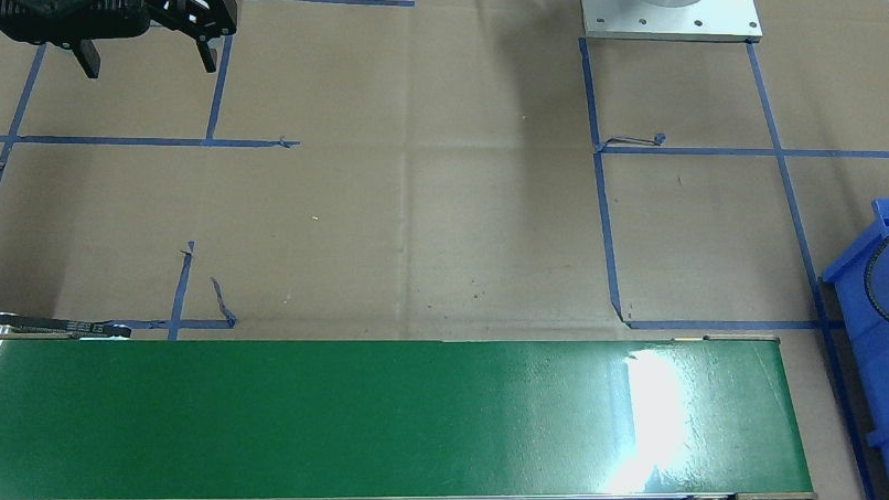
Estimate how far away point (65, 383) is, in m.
0.737
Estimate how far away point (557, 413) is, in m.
0.744
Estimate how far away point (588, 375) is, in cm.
76.6
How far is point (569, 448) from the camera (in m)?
0.728
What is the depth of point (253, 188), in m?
0.933
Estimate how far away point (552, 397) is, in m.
0.752
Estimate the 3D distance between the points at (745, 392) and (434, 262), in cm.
36.2
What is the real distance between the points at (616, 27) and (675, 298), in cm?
40.9
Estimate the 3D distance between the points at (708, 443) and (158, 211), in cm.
66.0
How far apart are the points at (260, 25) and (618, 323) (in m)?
0.622
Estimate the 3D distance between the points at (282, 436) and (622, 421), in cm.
32.5
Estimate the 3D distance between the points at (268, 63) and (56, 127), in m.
0.273
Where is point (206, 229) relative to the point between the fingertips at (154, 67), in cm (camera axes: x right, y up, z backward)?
-5.3, -13.7, -28.2
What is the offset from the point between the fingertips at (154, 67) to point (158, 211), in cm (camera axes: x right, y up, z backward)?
-11.2, -11.7, -28.6
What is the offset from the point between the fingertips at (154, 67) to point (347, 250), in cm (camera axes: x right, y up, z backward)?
11.4, -16.2, -27.4
